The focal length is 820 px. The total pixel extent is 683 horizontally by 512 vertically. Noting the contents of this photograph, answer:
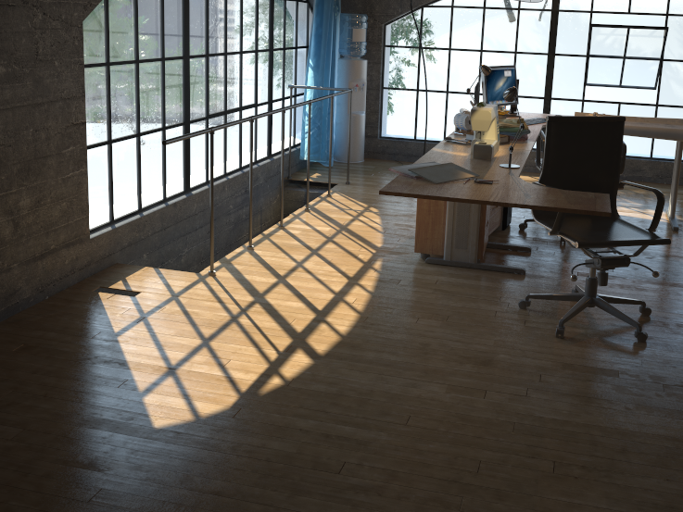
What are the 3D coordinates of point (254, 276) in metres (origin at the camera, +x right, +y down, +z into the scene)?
(-0.49, 0.11, 4.67)

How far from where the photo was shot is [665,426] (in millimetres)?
3109

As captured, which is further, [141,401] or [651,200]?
[651,200]

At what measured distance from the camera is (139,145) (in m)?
5.01

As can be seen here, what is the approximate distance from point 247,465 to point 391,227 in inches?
126

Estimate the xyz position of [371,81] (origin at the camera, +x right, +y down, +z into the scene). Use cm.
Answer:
(30, -178, 824)

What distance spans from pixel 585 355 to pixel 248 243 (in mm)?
2289

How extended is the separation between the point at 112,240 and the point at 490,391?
2.46 meters

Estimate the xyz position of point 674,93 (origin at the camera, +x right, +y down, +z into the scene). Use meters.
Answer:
(7.41, -3.62, 17.75)

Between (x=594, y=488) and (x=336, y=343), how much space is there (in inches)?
55.9

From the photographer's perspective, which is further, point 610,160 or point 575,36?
point 575,36

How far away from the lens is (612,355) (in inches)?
147

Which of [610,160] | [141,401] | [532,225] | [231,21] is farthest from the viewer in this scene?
[231,21]

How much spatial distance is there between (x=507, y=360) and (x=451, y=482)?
1045 millimetres

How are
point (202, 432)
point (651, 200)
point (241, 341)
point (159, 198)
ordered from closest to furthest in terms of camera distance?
point (202, 432), point (241, 341), point (651, 200), point (159, 198)

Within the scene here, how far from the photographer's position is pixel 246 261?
493cm

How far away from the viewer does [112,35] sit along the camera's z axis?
91.7ft

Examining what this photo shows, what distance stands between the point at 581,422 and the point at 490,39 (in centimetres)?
2053

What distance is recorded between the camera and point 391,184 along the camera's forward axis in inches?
143

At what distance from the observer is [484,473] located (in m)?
2.77

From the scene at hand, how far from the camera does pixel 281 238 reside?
17.8 feet

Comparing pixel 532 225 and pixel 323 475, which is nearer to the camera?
pixel 323 475

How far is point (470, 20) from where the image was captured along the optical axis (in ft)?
75.2
